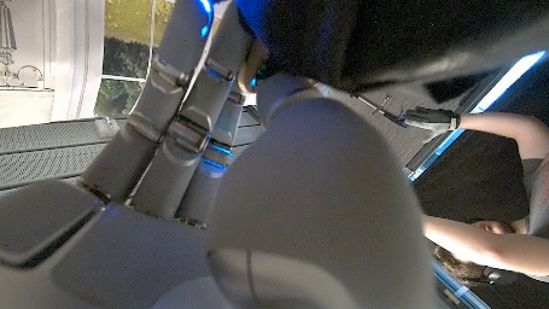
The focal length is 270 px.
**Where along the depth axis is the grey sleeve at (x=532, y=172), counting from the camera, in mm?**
I'd estimate 1214 mm.

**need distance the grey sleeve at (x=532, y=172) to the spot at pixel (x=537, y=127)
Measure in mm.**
Looks like 225 mm.

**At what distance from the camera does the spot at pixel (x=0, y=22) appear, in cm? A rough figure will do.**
That's 28 cm.

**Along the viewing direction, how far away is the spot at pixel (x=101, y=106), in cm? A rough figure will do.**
About 44 cm from the camera.

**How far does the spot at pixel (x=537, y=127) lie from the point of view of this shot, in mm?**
1325 mm or so.

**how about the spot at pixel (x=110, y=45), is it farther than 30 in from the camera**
no

